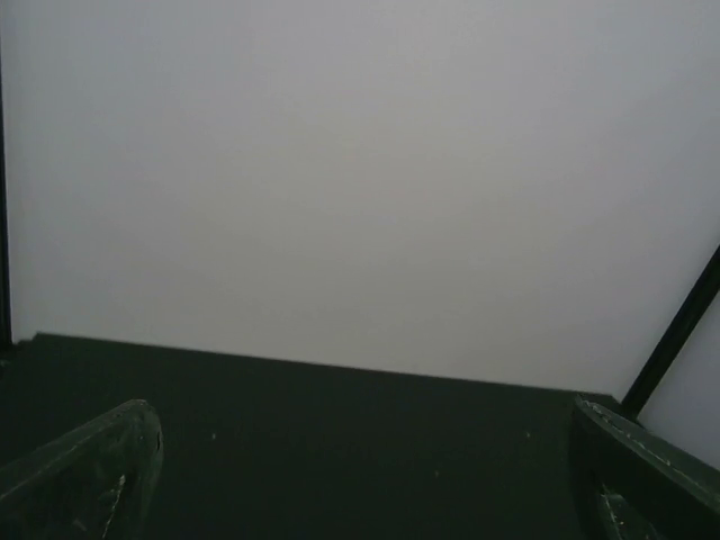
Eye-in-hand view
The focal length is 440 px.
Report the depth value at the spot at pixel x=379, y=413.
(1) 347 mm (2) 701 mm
(2) 701 mm
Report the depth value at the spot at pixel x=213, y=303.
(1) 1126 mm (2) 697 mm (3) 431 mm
(2) 697 mm
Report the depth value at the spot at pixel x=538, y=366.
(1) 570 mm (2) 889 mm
(2) 889 mm
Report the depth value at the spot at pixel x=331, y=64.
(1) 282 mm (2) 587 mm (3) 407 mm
(2) 587 mm
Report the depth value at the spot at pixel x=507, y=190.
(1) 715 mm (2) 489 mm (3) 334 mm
(1) 715 mm
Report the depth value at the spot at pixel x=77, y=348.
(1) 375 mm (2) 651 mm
(2) 651 mm
